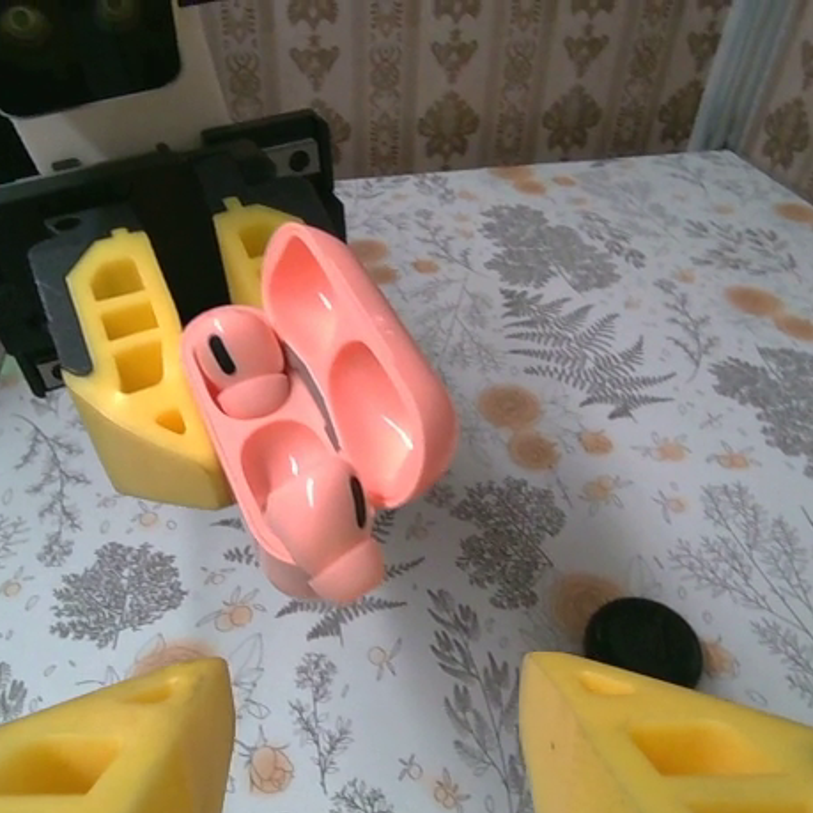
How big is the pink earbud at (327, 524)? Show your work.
Actual size ≈ 2.1 cm
Endpoints: (298, 477), (368, 591)
Size in the image = √((368 − 298)² + (591 − 477)²) = 134 px
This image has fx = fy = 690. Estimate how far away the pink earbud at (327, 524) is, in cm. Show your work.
Depth = focal length × actual size ÷ size in the image = 690 × 2.1 ÷ 134 = 10.8 cm
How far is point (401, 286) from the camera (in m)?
0.537
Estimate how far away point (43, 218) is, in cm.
16.8
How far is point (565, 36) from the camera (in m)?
0.706
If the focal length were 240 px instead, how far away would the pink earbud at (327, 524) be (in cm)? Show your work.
Depth = focal length × actual size ÷ size in the image = 240 × 2.1 ÷ 134 = 3.8 cm
